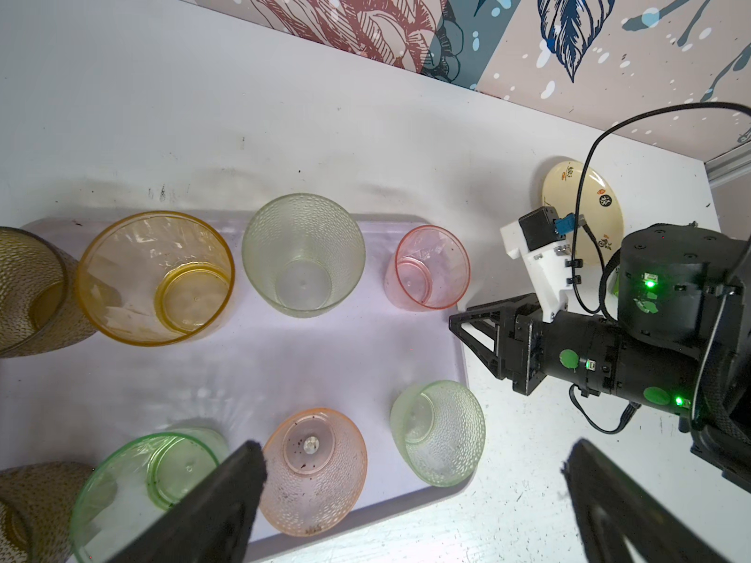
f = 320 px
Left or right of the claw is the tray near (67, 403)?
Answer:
I'd say left.
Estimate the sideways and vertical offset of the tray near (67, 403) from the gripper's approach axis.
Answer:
Move 26.2 centimeters left and 10.3 centimeters down.
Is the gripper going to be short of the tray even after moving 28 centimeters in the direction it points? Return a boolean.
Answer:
False
